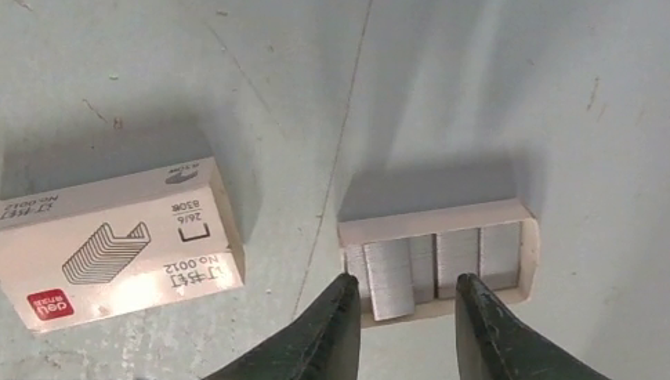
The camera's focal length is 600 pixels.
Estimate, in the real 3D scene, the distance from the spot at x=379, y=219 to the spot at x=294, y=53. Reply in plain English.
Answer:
The 3D distance between the spot at x=379, y=219 and the spot at x=294, y=53 comes to 0.052 m.
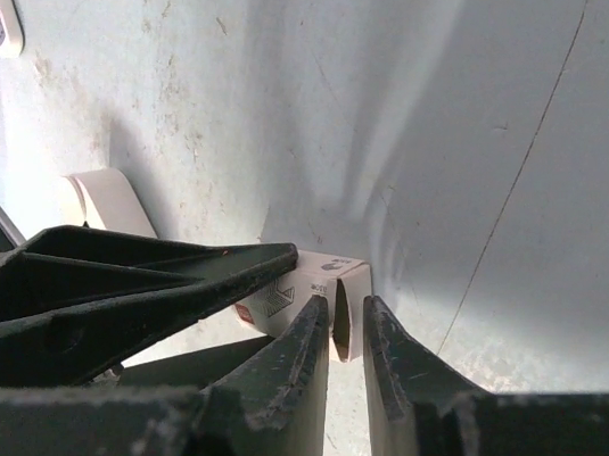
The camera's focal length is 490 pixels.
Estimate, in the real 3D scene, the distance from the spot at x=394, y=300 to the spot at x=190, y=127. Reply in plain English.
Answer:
The 3D distance between the spot at x=394, y=300 and the spot at x=190, y=127 comes to 0.114 m.
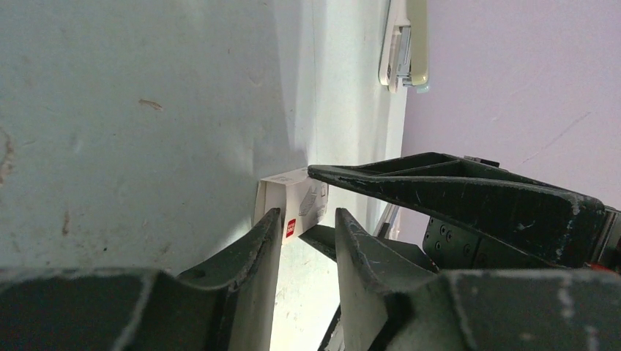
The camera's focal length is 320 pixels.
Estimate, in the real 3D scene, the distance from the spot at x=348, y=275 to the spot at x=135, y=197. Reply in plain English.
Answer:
The 3D distance between the spot at x=348, y=275 and the spot at x=135, y=197 comes to 0.065 m.
